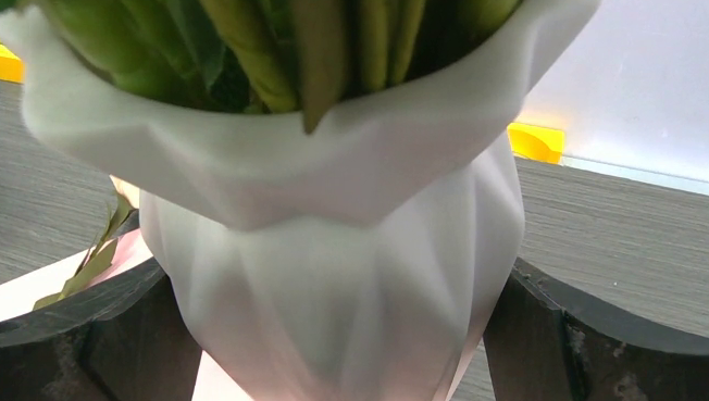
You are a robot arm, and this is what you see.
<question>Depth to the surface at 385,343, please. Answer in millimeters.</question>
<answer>approx. 82 millimeters</answer>
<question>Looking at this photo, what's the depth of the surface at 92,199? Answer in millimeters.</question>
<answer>approx. 358 millimeters</answer>
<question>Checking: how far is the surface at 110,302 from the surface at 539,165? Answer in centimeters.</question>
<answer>approx. 33.9 centimeters</answer>
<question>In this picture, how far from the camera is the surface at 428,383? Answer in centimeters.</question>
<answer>approx. 9.7 centimeters</answer>
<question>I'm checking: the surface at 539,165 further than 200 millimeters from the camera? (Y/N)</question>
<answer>Y</answer>
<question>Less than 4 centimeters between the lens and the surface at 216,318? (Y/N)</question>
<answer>N</answer>
